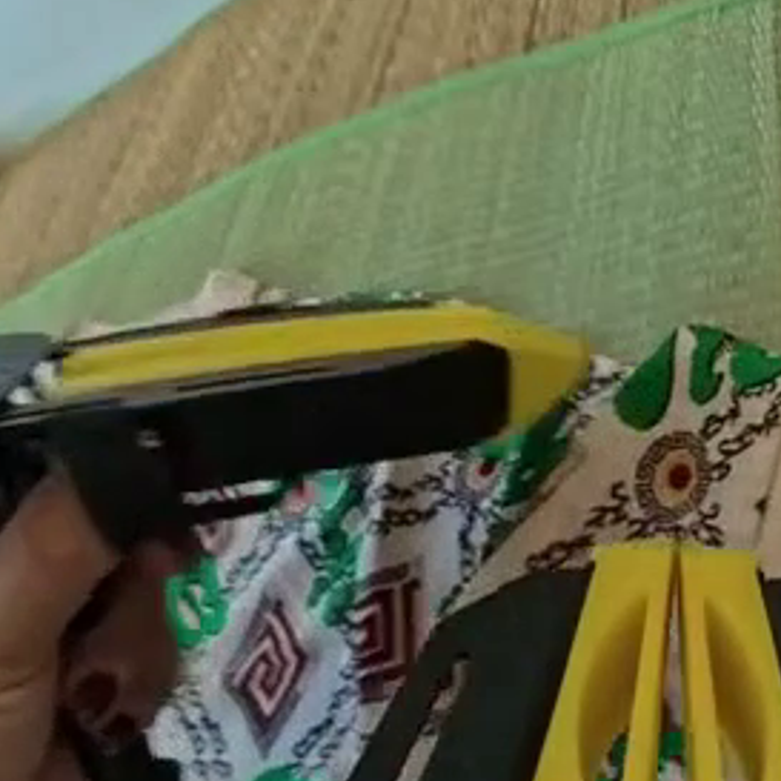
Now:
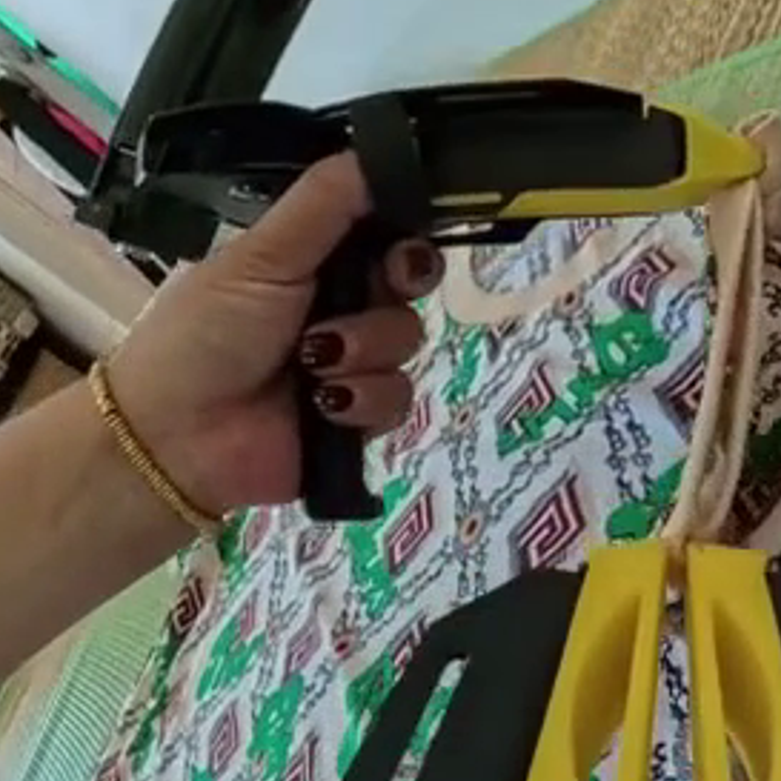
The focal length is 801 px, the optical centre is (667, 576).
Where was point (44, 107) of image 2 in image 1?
out of view
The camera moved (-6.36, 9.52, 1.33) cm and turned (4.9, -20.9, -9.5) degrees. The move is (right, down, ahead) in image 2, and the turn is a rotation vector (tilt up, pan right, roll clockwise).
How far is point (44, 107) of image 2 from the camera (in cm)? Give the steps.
Same point in image 1: out of view, so can't triangulate
Depth ≈ 94.3 cm
